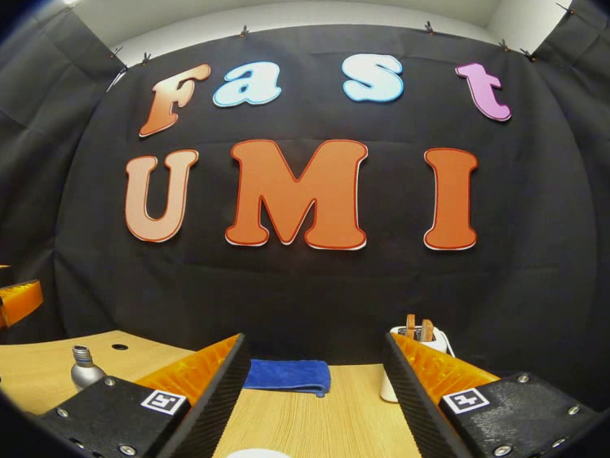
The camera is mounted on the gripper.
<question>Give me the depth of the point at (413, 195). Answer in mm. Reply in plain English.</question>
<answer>Relative to the camera, the point at (413, 195) sits at a depth of 594 mm.</answer>
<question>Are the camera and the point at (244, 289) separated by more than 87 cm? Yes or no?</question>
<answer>no</answer>
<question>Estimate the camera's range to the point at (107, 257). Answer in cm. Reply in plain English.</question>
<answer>The z-distance from the camera to the point at (107, 257) is 67.1 cm.</answer>
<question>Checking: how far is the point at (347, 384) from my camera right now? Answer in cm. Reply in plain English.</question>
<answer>From where the picture was taken, the point at (347, 384) is about 53.0 cm away.</answer>
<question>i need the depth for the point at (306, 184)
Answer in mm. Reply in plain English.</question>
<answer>Seen from the camera, the point at (306, 184) lies at a depth of 629 mm.</answer>
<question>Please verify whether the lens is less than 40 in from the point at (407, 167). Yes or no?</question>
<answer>yes</answer>
